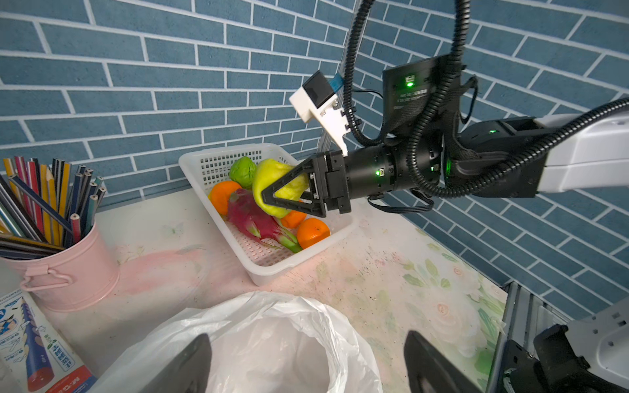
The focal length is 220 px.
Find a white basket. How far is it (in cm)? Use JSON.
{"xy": [206, 165], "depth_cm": 52.2}
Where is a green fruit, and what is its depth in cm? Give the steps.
Pixel: (243, 168)
Edges: (239, 183), (247, 157)
Apparent size = √((247 - 239)² + (183 - 157)²) = 27 px
Physical size ≈ 6.2 cm
Depth = focal length · physical size / apparent size = 220 · 6.2 / 27 = 50.5 cm
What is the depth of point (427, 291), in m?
0.518
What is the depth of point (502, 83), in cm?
51.0
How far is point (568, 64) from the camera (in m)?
0.439
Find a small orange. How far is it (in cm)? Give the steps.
Pixel: (313, 231)
Edges: (297, 238), (325, 224)
Apparent size = √((325 - 297)² + (238 - 224)²) = 31 px
Physical size ≈ 6.9 cm
Depth = focal length · physical size / apparent size = 220 · 6.9 / 31 = 49.0 cm
